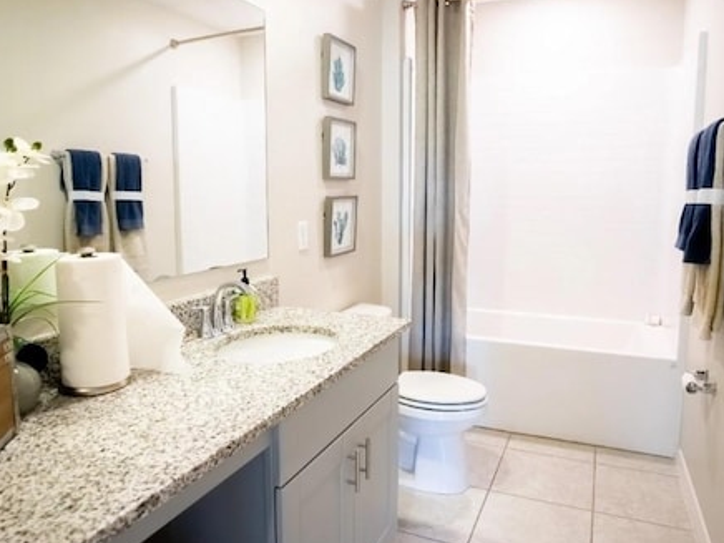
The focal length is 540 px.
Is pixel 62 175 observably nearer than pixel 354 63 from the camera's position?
Yes

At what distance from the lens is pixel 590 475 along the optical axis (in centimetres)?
250

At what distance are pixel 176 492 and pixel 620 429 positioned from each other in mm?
2484

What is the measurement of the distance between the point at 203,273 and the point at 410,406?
1034 mm

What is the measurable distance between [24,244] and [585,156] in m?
3.08

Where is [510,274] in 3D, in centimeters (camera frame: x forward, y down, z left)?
(359, 2, -99)

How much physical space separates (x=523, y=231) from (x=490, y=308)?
56cm

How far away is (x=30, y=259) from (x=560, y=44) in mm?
3200

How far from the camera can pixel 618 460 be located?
2.64 meters

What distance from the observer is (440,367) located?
112 inches

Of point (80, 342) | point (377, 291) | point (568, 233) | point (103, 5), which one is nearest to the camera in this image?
point (80, 342)

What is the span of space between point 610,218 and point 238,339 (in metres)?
2.54

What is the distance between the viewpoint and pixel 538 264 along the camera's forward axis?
11.5ft

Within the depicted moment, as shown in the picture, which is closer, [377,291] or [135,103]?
[135,103]

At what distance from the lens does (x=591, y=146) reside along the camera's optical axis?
10.8 feet

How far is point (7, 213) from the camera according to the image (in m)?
0.98

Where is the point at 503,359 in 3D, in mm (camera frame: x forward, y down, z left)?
(2893, 466, -757)

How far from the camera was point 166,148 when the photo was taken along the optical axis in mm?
1536

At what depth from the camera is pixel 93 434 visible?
38.3 inches

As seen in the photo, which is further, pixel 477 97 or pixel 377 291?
pixel 477 97

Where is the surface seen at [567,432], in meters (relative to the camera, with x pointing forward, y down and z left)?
(2.82, 0.83, -1.06)

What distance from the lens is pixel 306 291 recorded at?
225 cm

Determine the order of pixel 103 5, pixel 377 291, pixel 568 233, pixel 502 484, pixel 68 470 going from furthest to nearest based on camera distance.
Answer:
pixel 568 233, pixel 377 291, pixel 502 484, pixel 103 5, pixel 68 470
